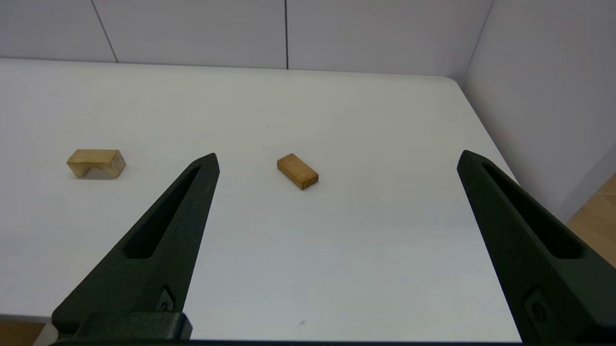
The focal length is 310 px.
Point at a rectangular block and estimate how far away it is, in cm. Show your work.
Pixel: (297, 171)
Edges: (282, 157), (312, 185)
Size in the image = √((312 − 282)² + (185 − 157)²) = 41 px
Real size ≈ 5.9 cm
Depth = focal length × real size ÷ size in the image = 310 × 5.9 ÷ 41 = 44.6 cm
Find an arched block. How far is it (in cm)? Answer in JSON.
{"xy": [96, 163], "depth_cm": 41.3}
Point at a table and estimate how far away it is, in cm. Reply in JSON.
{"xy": [385, 120], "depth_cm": 56.6}
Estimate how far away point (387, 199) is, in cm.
41.5
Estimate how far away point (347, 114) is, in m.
0.58
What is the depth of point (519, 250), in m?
0.09
